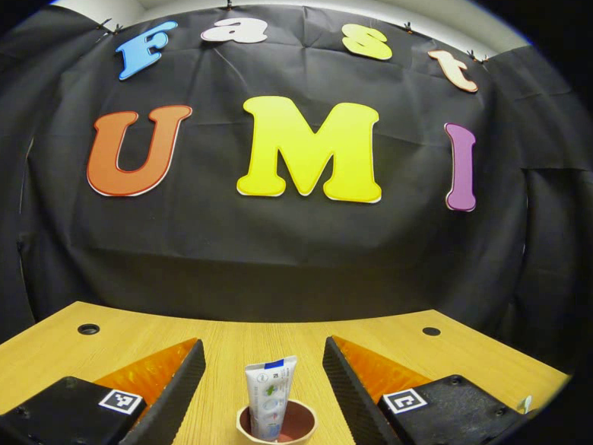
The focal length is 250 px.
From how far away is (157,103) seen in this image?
0.489 metres

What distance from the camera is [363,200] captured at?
55.2 cm

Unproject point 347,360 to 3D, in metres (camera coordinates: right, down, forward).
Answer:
(0.029, 0.081, 0.107)

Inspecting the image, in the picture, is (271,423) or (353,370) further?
(271,423)

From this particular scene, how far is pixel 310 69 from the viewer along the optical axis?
55.9cm

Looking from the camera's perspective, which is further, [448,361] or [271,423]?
[448,361]

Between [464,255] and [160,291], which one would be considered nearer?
[160,291]

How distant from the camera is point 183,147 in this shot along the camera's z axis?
0.496 metres

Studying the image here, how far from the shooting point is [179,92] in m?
0.502

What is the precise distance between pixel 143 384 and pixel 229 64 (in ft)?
2.467

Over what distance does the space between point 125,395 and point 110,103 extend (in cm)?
76.4

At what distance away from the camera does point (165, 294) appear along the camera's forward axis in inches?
18.67

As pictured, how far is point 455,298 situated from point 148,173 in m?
0.953

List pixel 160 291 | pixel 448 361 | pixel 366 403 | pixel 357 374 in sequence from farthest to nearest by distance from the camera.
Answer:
pixel 160 291 → pixel 448 361 → pixel 357 374 → pixel 366 403

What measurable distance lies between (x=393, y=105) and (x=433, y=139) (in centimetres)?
15.6

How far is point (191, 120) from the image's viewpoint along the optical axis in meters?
0.503

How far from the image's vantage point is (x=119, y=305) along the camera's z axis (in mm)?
447

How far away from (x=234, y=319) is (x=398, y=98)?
0.819 meters

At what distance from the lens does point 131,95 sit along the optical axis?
0.471 meters

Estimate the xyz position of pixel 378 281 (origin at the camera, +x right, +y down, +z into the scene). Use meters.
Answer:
(0.213, 0.163, 0.576)

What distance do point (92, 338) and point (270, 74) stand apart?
2.673 ft

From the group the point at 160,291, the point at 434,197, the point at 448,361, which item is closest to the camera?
the point at 448,361

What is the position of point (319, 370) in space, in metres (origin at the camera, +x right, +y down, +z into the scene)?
(0.048, 0.283, 0.341)
